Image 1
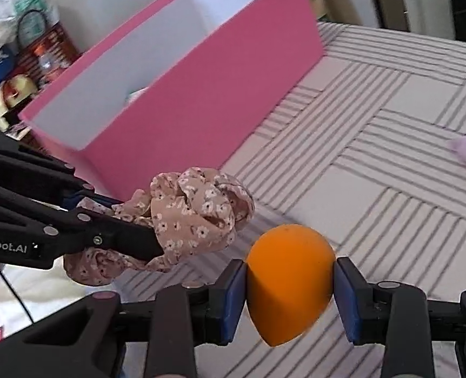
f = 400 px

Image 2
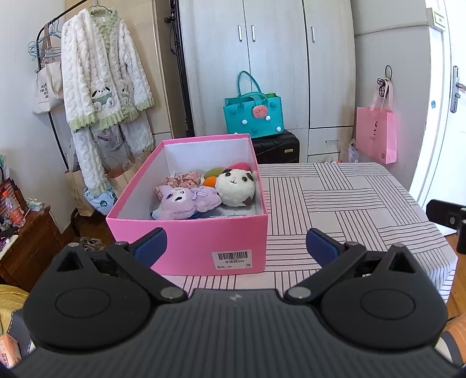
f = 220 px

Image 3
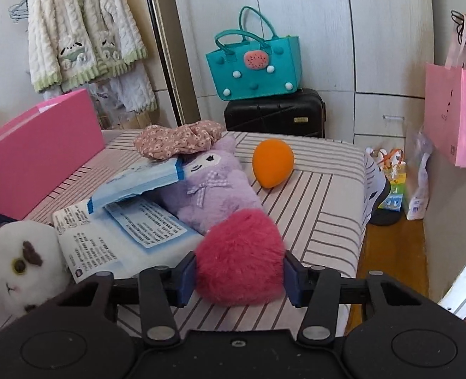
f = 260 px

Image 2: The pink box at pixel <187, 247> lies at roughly 25.2 cm from the camera.
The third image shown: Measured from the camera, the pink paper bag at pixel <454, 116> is 48.7 cm away.
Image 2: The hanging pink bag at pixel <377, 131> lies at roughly 92.2 cm from the camera.
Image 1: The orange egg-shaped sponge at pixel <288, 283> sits 13.7 cm from the camera.
